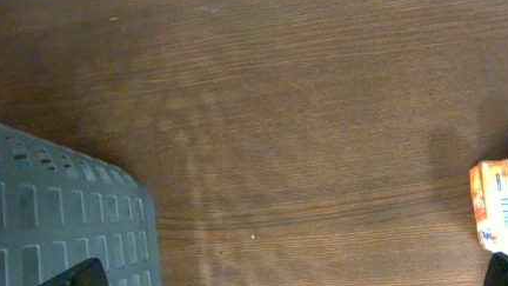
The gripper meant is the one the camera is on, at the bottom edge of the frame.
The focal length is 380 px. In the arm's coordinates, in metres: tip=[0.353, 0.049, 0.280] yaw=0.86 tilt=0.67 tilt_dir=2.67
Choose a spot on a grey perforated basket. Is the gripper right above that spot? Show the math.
Grey perforated basket: at (32, 207)
Going straight down, the gripper lands at: (349, 233)
Offset right in the picture ≈ -0.174 m
Offset up in the picture ≈ 0.018 m
Picture right, in the arm's axes = (cos(yaw), sin(yaw)) = (cos(0.86), sin(0.86)) = (0.652, 0.758)
Picture up, in the arm's axes = (-sin(yaw), cos(yaw)) = (-0.758, 0.652)
Move = offset right × picture right + offset up × picture up = -0.174 × (0.652, 0.758) + 0.018 × (-0.758, 0.652) = (-0.127, -0.120) m
Target = tip + move = (0.353, 0.049) + (-0.127, -0.120) = (0.226, -0.071) m
Distance to move = √((-0.127)² + (-0.120)²) = 0.175 m
Lined up (within 0.02 m)? 0.175 ≥ 0.02, so no
